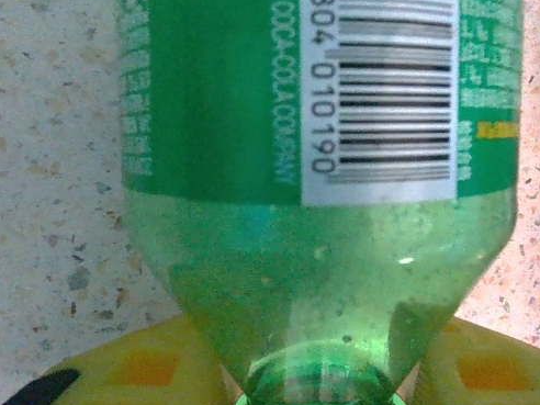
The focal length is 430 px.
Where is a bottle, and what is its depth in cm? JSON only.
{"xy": [322, 57], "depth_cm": 4.6}
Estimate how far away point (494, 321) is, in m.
0.126
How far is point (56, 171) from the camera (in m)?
0.088
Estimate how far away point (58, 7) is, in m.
0.086
